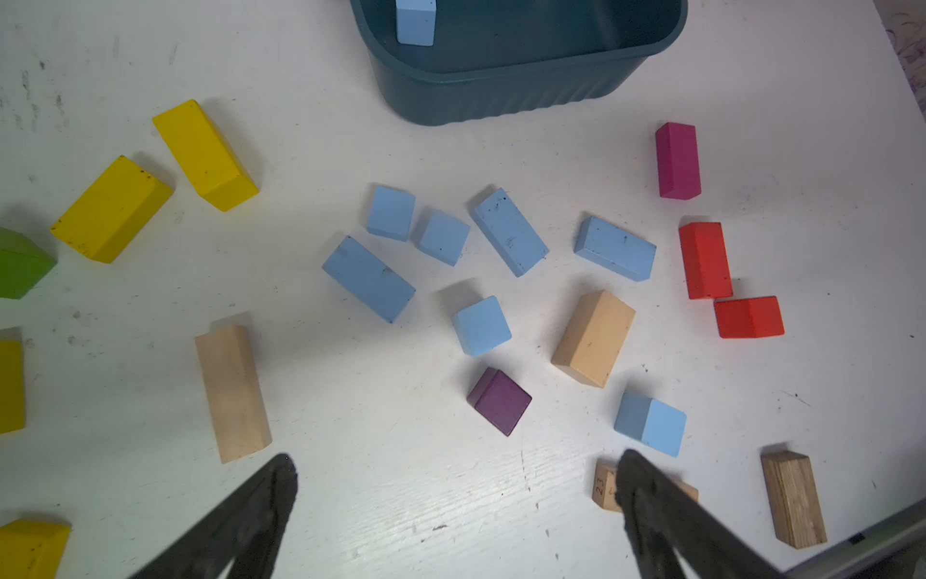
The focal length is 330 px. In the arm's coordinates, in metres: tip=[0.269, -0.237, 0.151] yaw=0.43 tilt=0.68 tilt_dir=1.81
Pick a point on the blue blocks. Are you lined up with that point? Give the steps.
Blue blocks: pixel (508, 232)
Where the gripper would land if lowered vertically: (427, 401)
Error right in the image ~ 0.058 m
Error up in the image ~ 0.115 m
Image right, in the arm's axes = (cos(yaw), sin(yaw)) = (cos(0.43), sin(0.43)) = (0.909, 0.417)
Image up, in the arm's axes = (-sin(yaw), cos(yaw)) = (-0.417, 0.909)
Move = error right * image right + error up * image up = 0.058 * (0.909, 0.417) + 0.115 * (-0.417, 0.909) = (0.005, 0.129) m
Goal = tip + move = (0.269, -0.237) + (0.005, 0.129) = (0.274, -0.108) m
Length of the move = sqrt(0.005**2 + 0.129**2) = 0.129 m
Lined up (within 0.02 m)? 0.129 >= 0.02, so no
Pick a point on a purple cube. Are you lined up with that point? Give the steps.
Purple cube: pixel (499, 401)
Where the gripper would land if lowered vertically: (427, 401)
Error right in the image ~ 0.045 m
Error up in the image ~ 0.002 m
Image right, in the arm's axes = (cos(yaw), sin(yaw)) = (cos(0.43), sin(0.43)) = (0.909, 0.417)
Image up, in the arm's axes = (-sin(yaw), cos(yaw)) = (-0.417, 0.909)
Move = error right * image right + error up * image up = 0.045 * (0.909, 0.417) + 0.002 * (-0.417, 0.909) = (0.040, 0.021) m
Goal = tip + move = (0.269, -0.237) + (0.040, 0.021) = (0.309, -0.216) m
Length of the move = sqrt(0.040**2 + 0.021**2) = 0.045 m
Lined up (within 0.02 m)? 0.045 >= 0.02, so no
